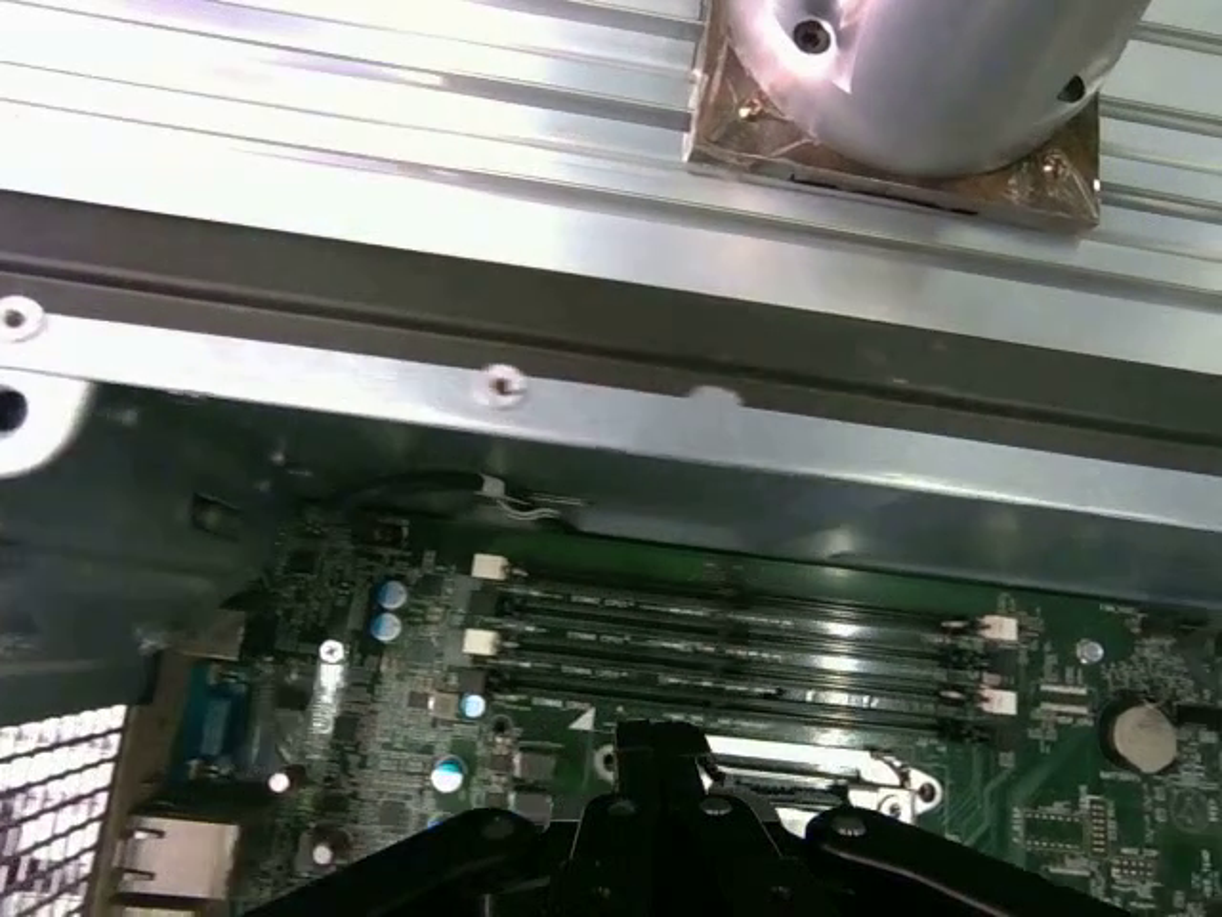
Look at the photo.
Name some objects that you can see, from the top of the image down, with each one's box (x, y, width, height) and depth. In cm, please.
green computer motherboard: [176, 514, 1046, 403], 21.5 cm
blue-topped capacitor: [374, 579, 35, 32], 21.1 cm
blue-topped capacitor: [369, 611, 34, 33], 20.9 cm
black memory slot: [493, 659, 454, 77], 22.0 cm
blue-topped capacitor: [460, 693, 27, 27], 20.8 cm
blue-topped capacitor: [430, 755, 36, 40], 20.4 cm

